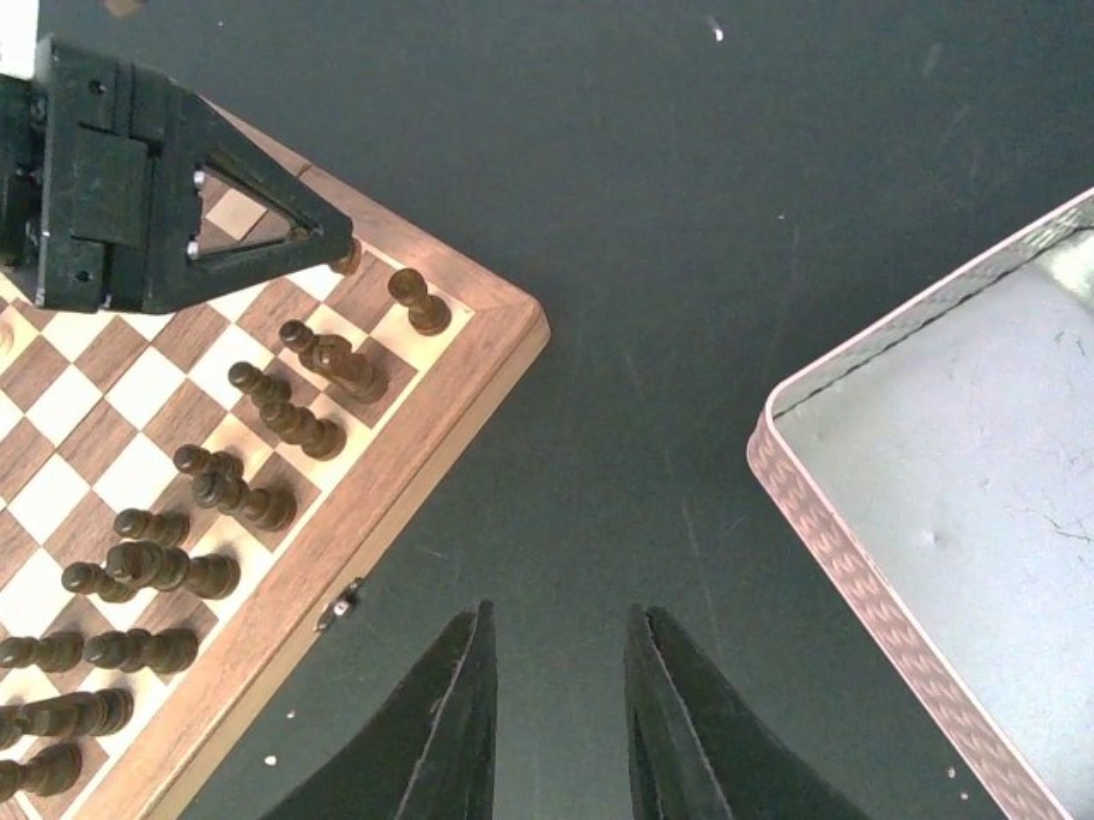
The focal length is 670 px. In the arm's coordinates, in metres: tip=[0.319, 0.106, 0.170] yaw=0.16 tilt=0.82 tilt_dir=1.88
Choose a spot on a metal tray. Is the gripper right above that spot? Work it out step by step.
Metal tray: pixel (925, 456)
Spot straight below the gripper: (628, 655)
Gap right in the image ~ 0.113 m
Gap up in the image ~ 0.070 m
Image right, in the arm's axes = (cos(yaw), sin(yaw)) = (cos(0.16), sin(0.16)) = (0.987, 0.159)
Image up, in the arm's axes = (-sin(yaw), cos(yaw)) = (-0.159, 0.987)
Move = gap right * image right + gap up * image up = 0.113 * (0.987, 0.159) + 0.070 * (-0.159, 0.987) = (0.100, 0.087) m
New position = tip + move = (0.319, 0.106) + (0.100, 0.087) = (0.419, 0.193) m
Length of the move = sqrt(0.100**2 + 0.087**2) = 0.133 m
Lined up (within 0.02 m)? 0.133 >= 0.02, so no
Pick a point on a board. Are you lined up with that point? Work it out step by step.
Board: pixel (105, 392)
Spot straight below the gripper: (628, 655)
Gap right in the image ~ -0.228 m
Gap up in the image ~ 0.110 m
Image right, in the arm's axes = (cos(yaw), sin(yaw)) = (cos(0.16), sin(0.16)) = (0.987, 0.159)
Image up, in the arm's axes = (-sin(yaw), cos(yaw)) = (-0.159, 0.987)
Move = gap right * image right + gap up * image up = -0.228 * (0.987, 0.159) + 0.110 * (-0.159, 0.987) = (-0.243, 0.072) m
New position = tip + move = (0.319, 0.106) + (-0.243, 0.072) = (0.076, 0.178) m
Length of the move = sqrt((-0.243)**2 + 0.072**2) = 0.253 m
Lined up (within 0.02 m)? 0.253 >= 0.02, so no
